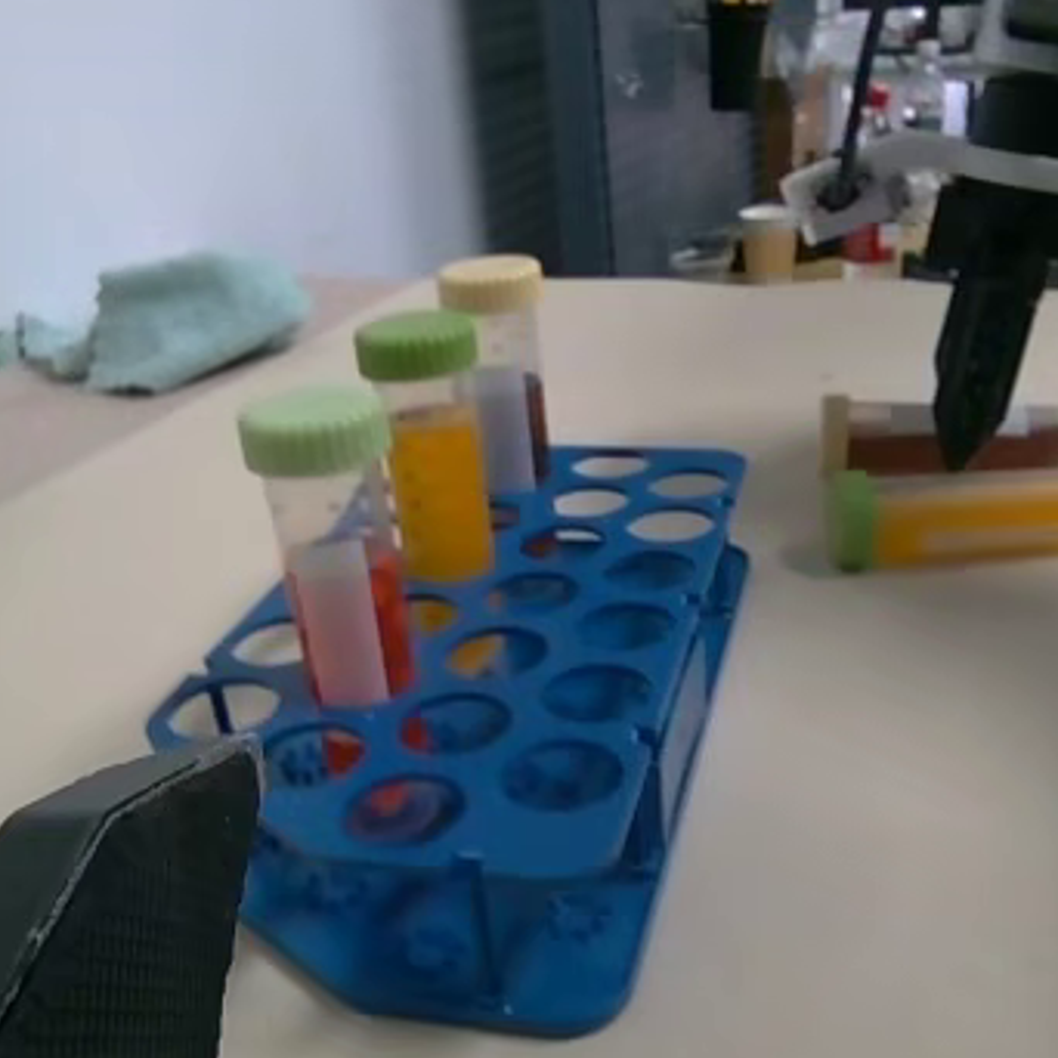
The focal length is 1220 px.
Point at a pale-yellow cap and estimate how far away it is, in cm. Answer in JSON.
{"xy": [490, 283], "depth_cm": 40.7}
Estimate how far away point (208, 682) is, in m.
0.325
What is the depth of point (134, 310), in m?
0.772
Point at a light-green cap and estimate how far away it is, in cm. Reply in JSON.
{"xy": [332, 428], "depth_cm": 28.6}
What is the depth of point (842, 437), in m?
0.526
